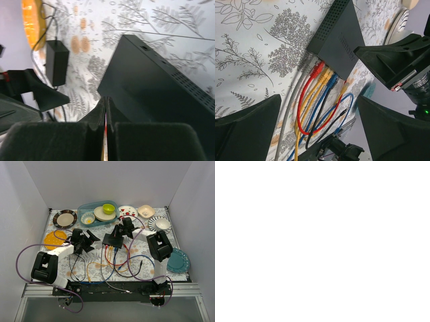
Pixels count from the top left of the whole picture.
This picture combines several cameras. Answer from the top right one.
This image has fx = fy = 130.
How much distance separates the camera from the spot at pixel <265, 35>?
0.145 meters, roughly.
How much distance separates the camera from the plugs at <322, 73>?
0.253 meters, roughly.
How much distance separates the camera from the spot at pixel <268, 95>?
0.189 meters, roughly.
